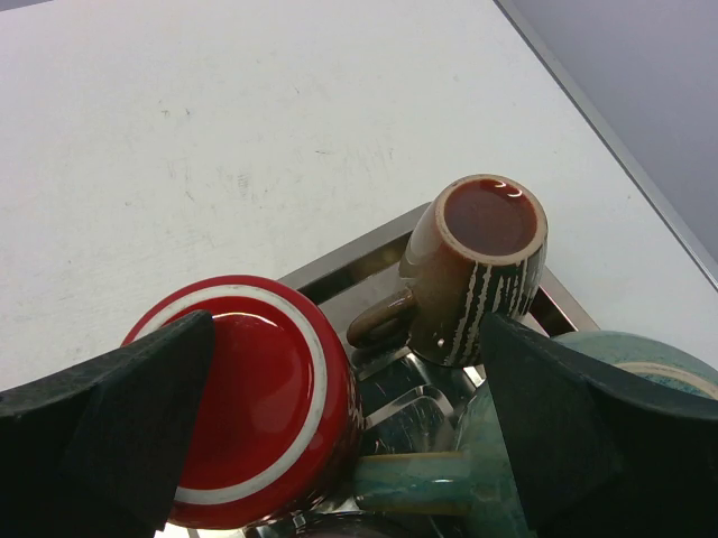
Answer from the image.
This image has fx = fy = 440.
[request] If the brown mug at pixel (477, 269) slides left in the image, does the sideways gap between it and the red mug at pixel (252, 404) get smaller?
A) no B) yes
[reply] B
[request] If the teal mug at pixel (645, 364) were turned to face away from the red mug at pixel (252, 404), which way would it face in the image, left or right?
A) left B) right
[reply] B
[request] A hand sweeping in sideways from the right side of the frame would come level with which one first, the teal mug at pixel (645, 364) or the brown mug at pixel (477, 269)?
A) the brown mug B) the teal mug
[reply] B
